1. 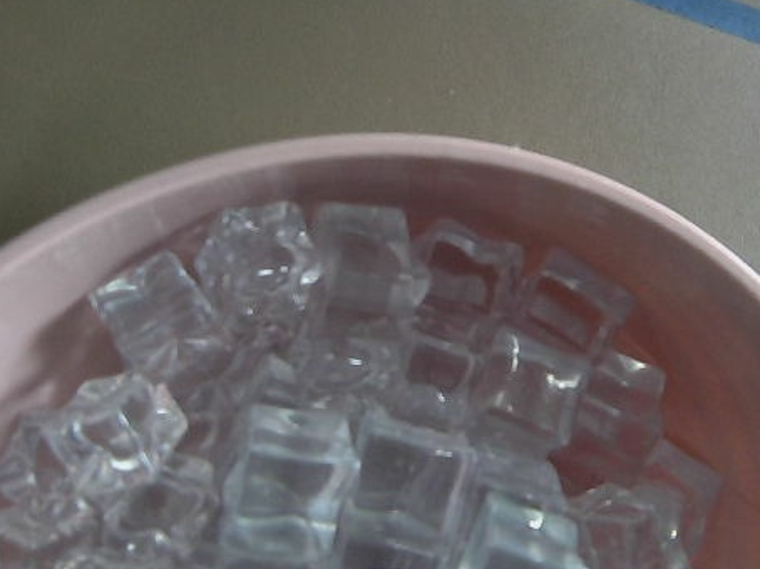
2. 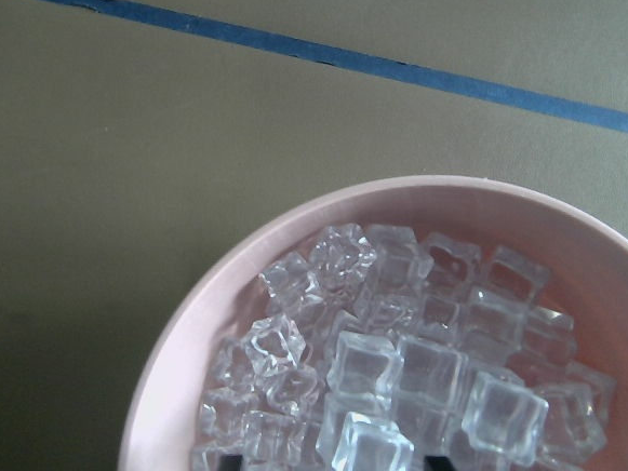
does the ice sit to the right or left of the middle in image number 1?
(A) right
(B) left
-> B
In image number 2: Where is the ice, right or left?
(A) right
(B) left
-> A
